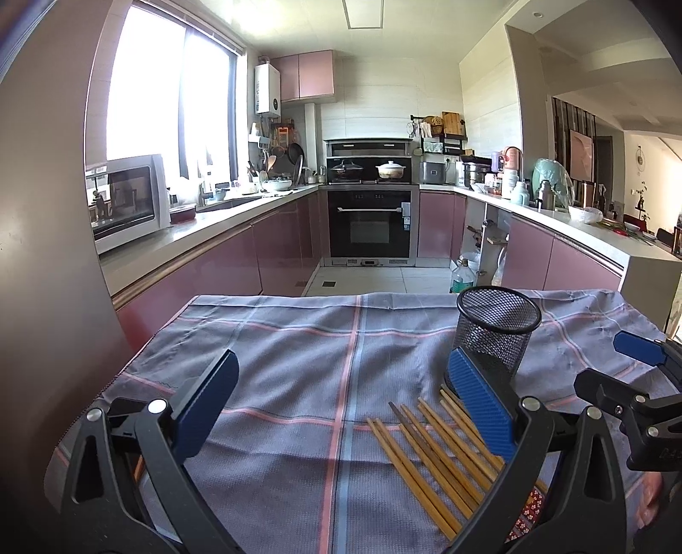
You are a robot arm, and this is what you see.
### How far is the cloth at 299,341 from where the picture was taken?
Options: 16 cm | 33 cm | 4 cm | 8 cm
33 cm

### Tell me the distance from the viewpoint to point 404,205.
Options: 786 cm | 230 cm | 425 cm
230 cm

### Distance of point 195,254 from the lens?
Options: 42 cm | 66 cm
66 cm

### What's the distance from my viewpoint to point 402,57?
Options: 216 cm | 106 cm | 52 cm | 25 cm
216 cm

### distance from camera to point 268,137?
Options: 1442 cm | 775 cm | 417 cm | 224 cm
224 cm

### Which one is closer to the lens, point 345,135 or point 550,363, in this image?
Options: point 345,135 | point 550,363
point 550,363

